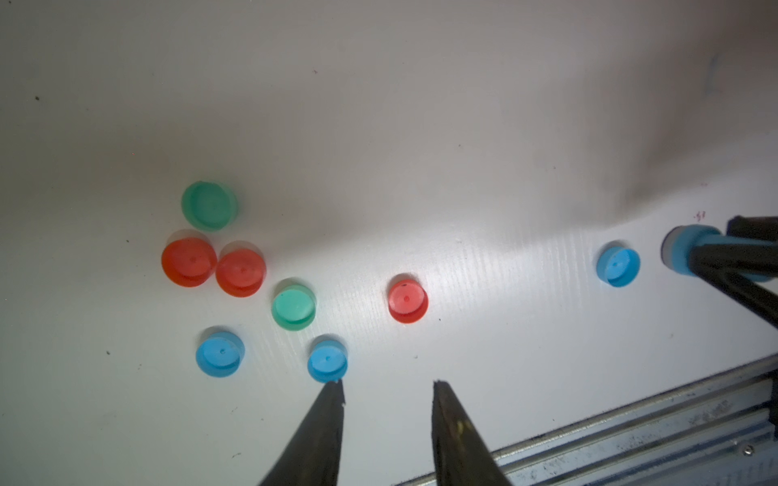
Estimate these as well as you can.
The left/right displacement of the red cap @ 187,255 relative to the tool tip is 4.5 in to the left.
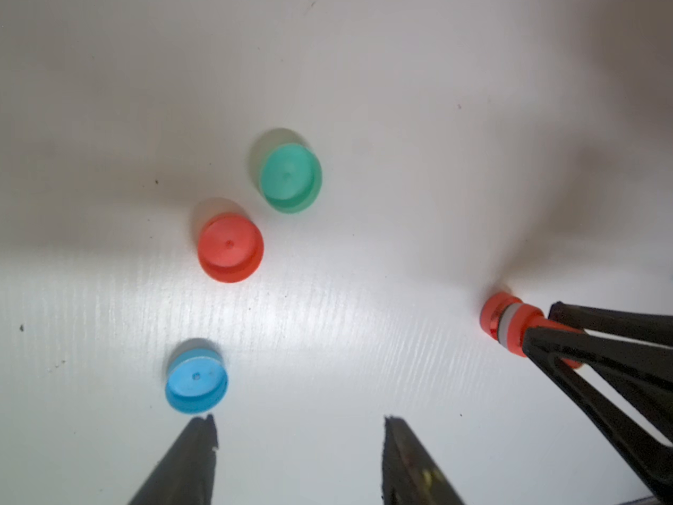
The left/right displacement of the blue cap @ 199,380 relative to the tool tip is 1.7 in to the left.
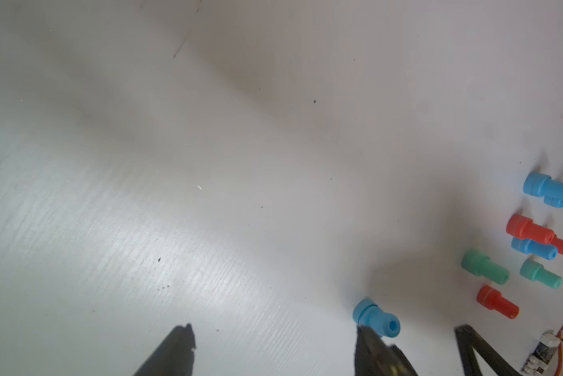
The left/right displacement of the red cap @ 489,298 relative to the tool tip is 11.2 in to the right.
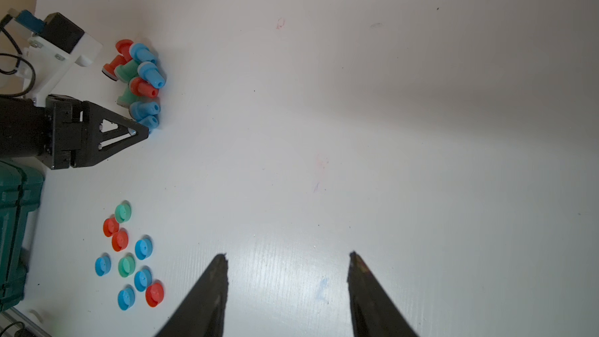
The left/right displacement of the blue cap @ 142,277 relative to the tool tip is 8.2 in to the left.
